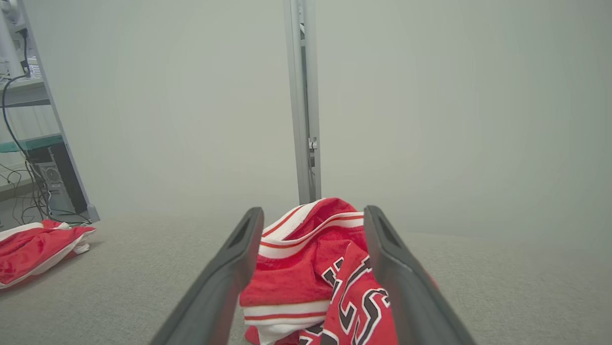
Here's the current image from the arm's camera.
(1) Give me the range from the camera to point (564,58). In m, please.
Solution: ~0.514 m
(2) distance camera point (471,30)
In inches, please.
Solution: ~21.9 in
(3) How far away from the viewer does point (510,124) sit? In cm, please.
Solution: ~57.8 cm
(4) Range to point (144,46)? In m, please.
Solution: ~0.781 m
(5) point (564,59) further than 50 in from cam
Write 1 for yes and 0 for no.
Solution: 0
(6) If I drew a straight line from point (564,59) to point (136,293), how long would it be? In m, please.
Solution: ~0.900 m
